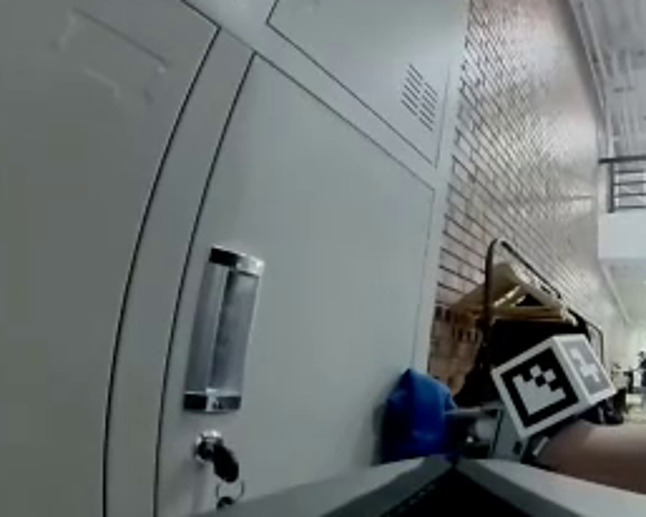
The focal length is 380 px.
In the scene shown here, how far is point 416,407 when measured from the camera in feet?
1.112

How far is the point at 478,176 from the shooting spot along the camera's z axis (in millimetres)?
1494

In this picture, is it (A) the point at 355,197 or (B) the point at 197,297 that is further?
(A) the point at 355,197

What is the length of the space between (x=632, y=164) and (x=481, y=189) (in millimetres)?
4320

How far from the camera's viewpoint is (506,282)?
111.2 centimetres

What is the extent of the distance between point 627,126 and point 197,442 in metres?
6.103

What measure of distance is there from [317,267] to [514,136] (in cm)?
189.5

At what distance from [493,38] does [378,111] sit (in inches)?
71.11

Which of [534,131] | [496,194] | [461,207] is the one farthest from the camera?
[534,131]

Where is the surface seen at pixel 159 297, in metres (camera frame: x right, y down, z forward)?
(-0.098, 0.022, 0.232)

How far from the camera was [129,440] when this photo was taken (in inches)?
8.31

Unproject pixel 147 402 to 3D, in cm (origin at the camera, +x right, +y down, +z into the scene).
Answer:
(-10.7, 8.2, 22.1)

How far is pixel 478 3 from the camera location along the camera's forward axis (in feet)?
5.097

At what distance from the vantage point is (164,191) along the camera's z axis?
0.237m

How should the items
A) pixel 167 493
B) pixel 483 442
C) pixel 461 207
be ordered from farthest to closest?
pixel 461 207 > pixel 483 442 > pixel 167 493

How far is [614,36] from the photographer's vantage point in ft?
11.014

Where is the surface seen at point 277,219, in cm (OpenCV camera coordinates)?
(-3.4, -2.9, 29.2)

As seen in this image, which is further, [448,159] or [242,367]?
[448,159]

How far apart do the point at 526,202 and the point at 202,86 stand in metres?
2.045

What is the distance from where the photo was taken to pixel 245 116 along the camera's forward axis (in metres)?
0.275

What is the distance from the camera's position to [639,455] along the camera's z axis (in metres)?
0.197

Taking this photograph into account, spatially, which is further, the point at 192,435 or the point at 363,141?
the point at 363,141

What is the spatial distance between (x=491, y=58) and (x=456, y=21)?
4.623 feet
